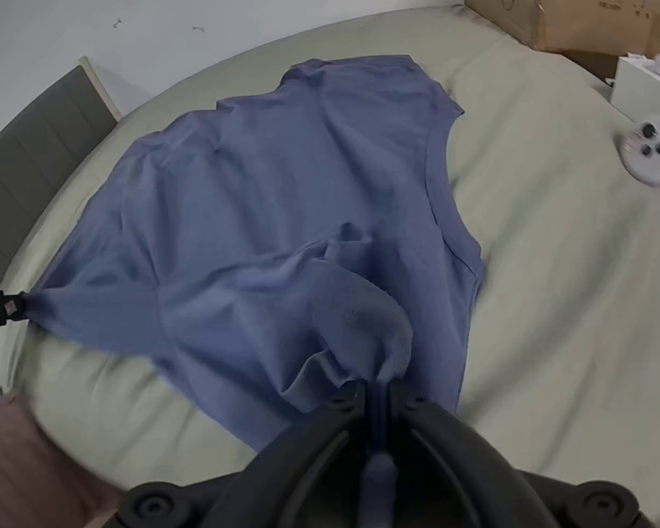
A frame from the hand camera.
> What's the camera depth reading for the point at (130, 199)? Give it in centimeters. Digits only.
28.0
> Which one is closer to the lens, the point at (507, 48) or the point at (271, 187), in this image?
point at (271, 187)
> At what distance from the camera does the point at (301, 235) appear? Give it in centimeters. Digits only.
20.2
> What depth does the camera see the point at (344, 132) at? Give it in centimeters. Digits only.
22.9
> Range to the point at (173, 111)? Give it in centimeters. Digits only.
64.9
